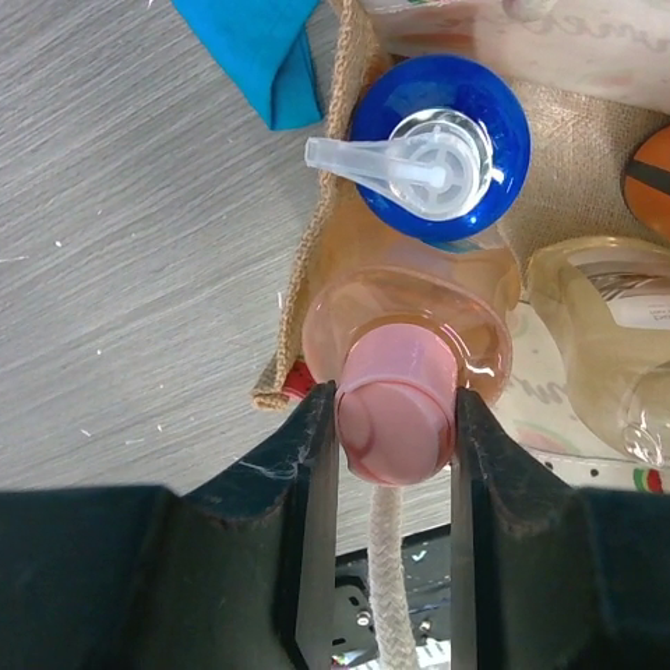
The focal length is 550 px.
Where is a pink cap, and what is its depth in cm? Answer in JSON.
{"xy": [395, 397], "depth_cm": 12.2}
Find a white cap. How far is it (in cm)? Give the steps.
Position in the image: (426, 173)
Opposite edges: (342, 177), (481, 171)
Size in the image = sqrt((481 - 342)**2 + (177 - 171)**2) = 139 px
Actual size ~ 3.3 cm
Depth = focal length * actual size / size in the image = 550 * 3.3 / 139 = 13.1 cm
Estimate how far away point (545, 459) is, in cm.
21.8
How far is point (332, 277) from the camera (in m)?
0.162
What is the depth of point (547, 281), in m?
0.280
